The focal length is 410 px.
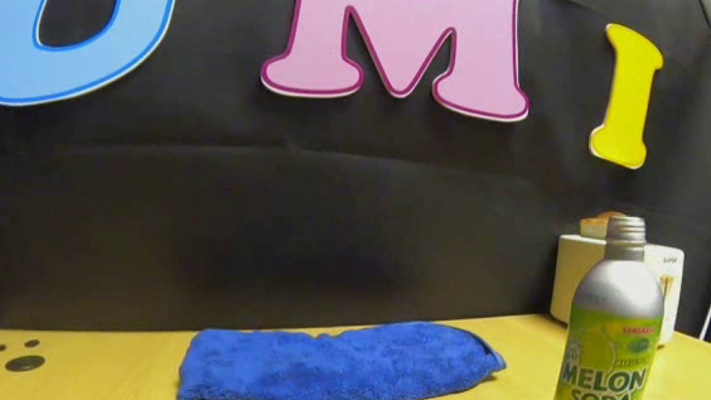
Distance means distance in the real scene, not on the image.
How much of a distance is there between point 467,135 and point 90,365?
578 mm

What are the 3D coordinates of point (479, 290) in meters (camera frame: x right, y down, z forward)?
(0.192, 0.150, 0.575)

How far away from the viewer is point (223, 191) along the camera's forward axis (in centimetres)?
45.5

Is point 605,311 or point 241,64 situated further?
point 241,64

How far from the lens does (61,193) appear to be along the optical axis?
0.394 meters

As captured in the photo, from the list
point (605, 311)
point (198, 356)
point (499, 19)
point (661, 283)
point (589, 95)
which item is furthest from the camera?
point (589, 95)

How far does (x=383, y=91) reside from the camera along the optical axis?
0.488 metres

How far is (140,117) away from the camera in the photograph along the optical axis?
40.9 cm

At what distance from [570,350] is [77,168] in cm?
52.3

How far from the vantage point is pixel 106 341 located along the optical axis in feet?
1.406

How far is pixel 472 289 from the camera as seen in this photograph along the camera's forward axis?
571mm

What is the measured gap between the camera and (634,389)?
0.170 metres

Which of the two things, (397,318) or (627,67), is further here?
(627,67)

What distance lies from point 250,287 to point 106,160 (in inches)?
10.11

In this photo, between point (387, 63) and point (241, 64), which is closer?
point (241, 64)

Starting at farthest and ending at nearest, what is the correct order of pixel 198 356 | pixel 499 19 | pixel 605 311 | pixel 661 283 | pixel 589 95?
1. pixel 589 95
2. pixel 499 19
3. pixel 661 283
4. pixel 198 356
5. pixel 605 311

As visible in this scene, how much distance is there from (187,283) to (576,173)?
615 mm

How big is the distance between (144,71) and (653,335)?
21.14 inches

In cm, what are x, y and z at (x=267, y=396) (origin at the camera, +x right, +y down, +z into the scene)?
(-7.4, 18.6, 29.3)

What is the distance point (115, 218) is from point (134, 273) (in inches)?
3.27

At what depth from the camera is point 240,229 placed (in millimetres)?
468

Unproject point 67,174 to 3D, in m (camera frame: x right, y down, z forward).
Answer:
(-0.339, -0.057, 0.392)

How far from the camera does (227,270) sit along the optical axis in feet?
1.548
